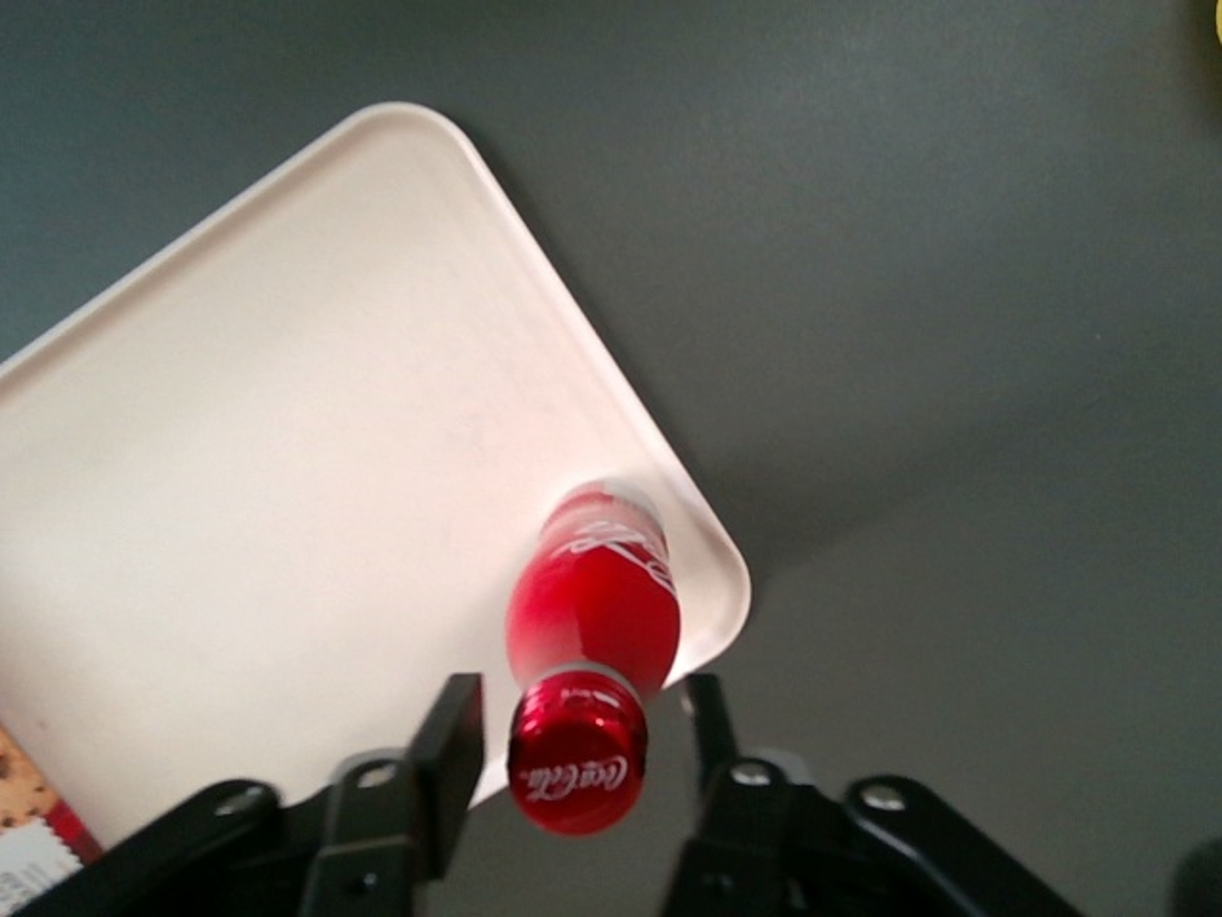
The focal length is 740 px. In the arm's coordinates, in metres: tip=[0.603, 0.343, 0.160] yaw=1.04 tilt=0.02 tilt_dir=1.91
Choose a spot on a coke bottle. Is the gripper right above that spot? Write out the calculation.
Coke bottle: pixel (592, 621)
Spot straight below the gripper: (573, 712)
Error right in the picture ≈ 0.003 m
Error up in the picture ≈ 0.010 m
Picture right, in the arm's axes = (cos(yaw), sin(yaw)) = (cos(1.04), sin(1.04)) = (0.506, 0.862)
Picture up, in the arm's axes = (-sin(yaw), cos(yaw)) = (-0.862, 0.506)
Move = error right · picture right + error up · picture up = 0.003 · (0.506, 0.862) + 0.010 · (-0.862, 0.506) = (-0.007, 0.008) m
New position = tip + move = (0.603, 0.343) + (-0.007, 0.008) = (0.596, 0.351) m
Distance to move = √((-0.007)² + 0.008²) = 0.011 m
Lined up (within 0.02 m)? 0.011 < 0.02, so yes
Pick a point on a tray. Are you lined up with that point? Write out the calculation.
Tray: pixel (291, 453)
Spot straight below the gripper: (573, 712)
Error right in the picture ≈ -0.127 m
Error up in the picture ≈ 0.041 m
Picture right, in the arm's axes = (cos(yaw), sin(yaw)) = (cos(1.04), sin(1.04)) = (0.506, 0.862)
Picture up, in the arm's axes = (-sin(yaw), cos(yaw)) = (-0.862, 0.506)
Move = error right · picture right + error up · picture up = -0.127 · (0.506, 0.862) + 0.041 · (-0.862, 0.506) = (-0.100, -0.089) m
New position = tip + move = (0.603, 0.343) + (-0.100, -0.089) = (0.503, 0.254) m
Distance to move = √((-0.100)² + (-0.089)²) = 0.134 m
Lined up (within 0.02 m)? 0.134 ≥ 0.02, so no
